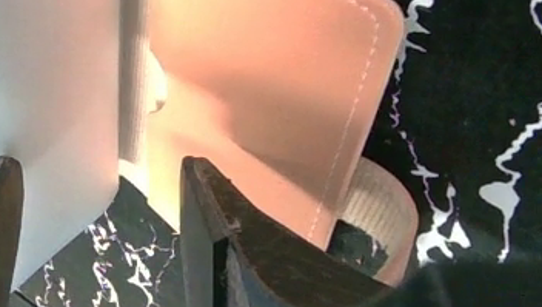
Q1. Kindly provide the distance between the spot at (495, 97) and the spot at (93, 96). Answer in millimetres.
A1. 94 millimetres.

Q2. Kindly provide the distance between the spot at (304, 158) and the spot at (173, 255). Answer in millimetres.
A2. 88 millimetres.

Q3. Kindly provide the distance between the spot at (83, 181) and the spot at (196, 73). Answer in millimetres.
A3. 50 millimetres.

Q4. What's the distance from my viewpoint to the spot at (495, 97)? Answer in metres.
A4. 0.13 metres.

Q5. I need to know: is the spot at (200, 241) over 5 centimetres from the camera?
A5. Yep.

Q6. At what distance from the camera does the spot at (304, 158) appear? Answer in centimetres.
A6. 16 centimetres.

